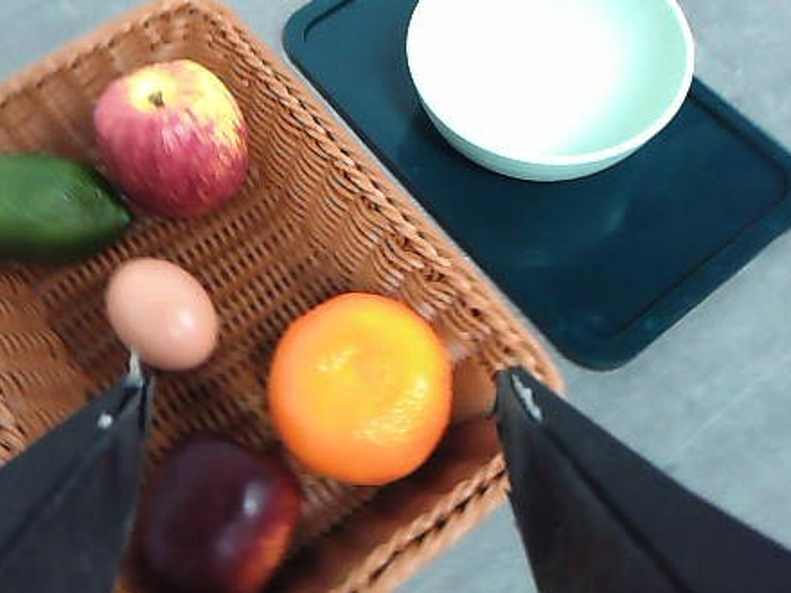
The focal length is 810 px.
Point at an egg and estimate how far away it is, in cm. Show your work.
Location: (162, 317)
Edge pixels: (117, 269), (207, 359)
Size in pixels = √((207 - 117)² + (359 - 269)²) = 127 px
Real size ≈ 6.0 cm
Depth = focal length · real size / size in pixels = 810 · 6.0 / 127 = 38.3 cm
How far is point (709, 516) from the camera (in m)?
0.085
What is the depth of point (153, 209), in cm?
40.0
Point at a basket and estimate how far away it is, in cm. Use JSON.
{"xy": [319, 227], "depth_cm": 41.0}
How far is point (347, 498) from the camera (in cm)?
35.7
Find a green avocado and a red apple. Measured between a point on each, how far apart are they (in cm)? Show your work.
Green avocado: pixel (44, 209), depth ≈ 38.0 cm
Red apple: pixel (168, 121), depth ≈ 37.1 cm
Difference across the image ≈ 7.2 cm
Depth difference = 38.0 - 37.1 = 0.9 cm
Distance = √(difference across the image² + depth difference²) = √(7.2² + 0.9²) = 7.3 cm
